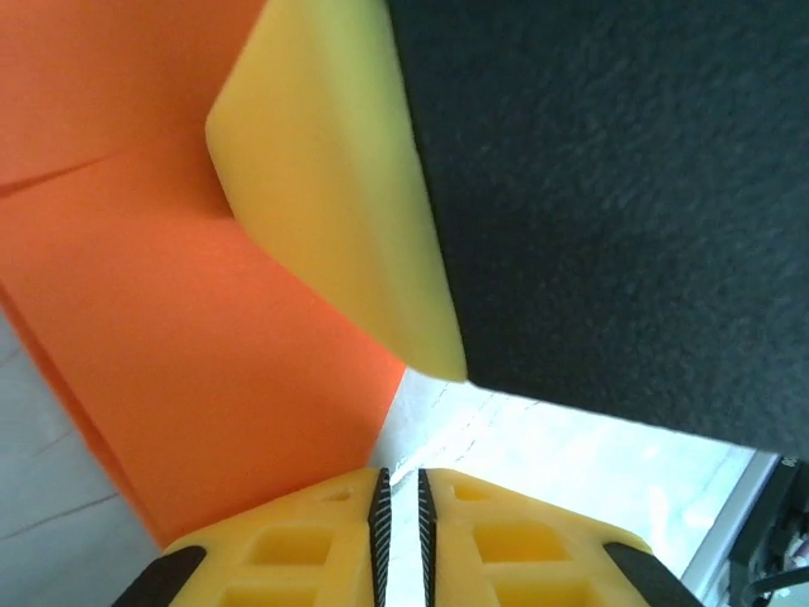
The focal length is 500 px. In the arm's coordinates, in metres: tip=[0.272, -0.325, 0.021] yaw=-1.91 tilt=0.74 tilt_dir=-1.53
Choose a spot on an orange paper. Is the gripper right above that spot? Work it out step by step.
Orange paper: pixel (218, 386)
Where the gripper would land: (388, 484)
Offset right in the picture ≈ -0.031 m
Offset up in the picture ≈ 0.028 m
Picture right, in the arm's axes = (cos(yaw), sin(yaw)) = (cos(-1.91), sin(-1.91)) = (-0.333, -0.943)
Picture up, in the arm's axes = (-sin(yaw), cos(yaw)) = (0.943, -0.333)
Move = offset right × picture right + offset up × picture up = -0.031 × (-0.333, -0.943) + 0.028 × (0.943, -0.333) = (0.037, 0.020) m
Target = tip + move = (0.272, -0.325) + (0.037, 0.020) = (0.309, -0.305) m
Length of the move = √(0.037² + 0.020²) = 0.042 m
Lined up (within 0.02 m)? 0.042 ≥ 0.02, so no
